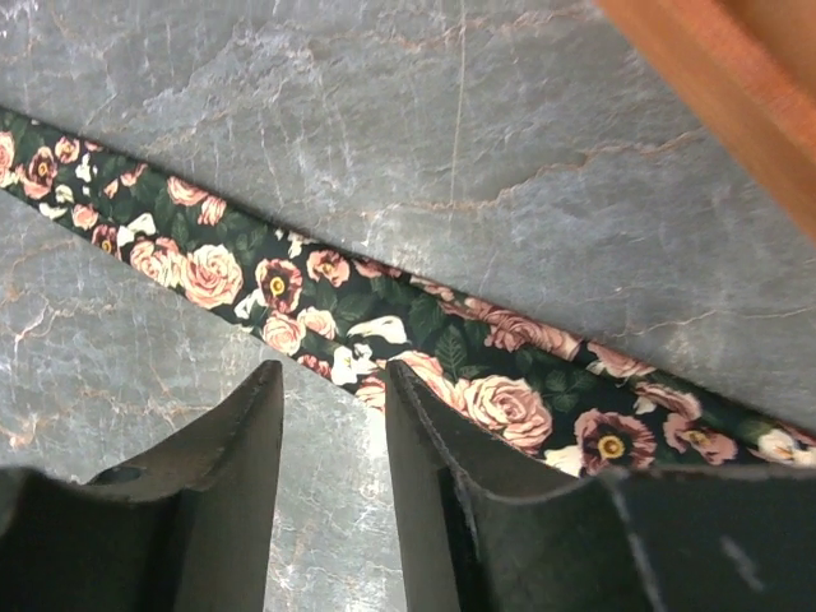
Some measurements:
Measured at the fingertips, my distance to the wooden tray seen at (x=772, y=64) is 5 in.
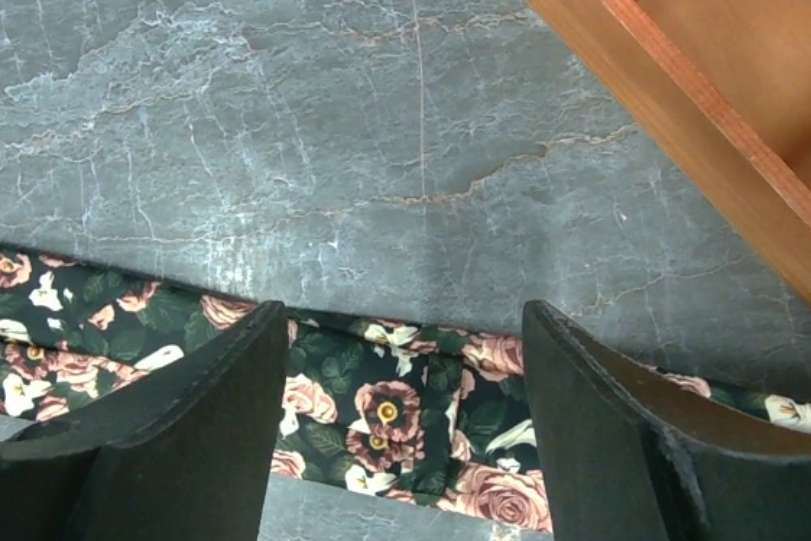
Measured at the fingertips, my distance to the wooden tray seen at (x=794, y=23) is 7 in.
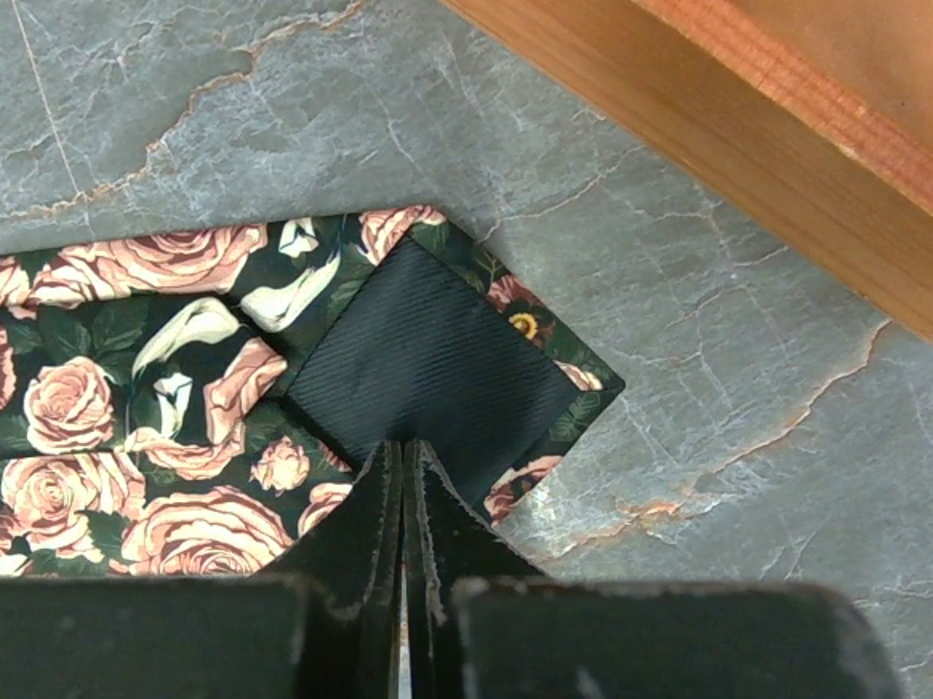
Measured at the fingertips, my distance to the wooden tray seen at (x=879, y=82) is 5 in.
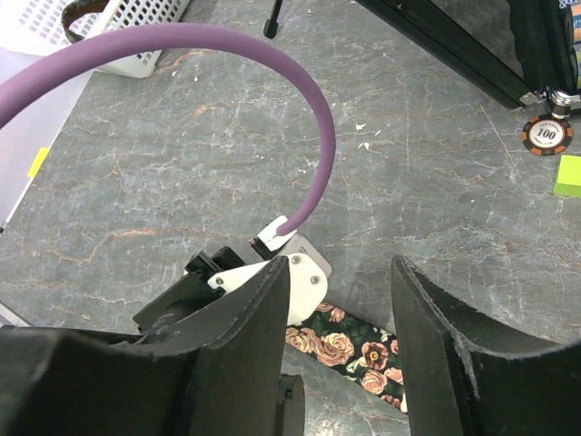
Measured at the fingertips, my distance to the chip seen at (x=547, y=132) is 11 in.
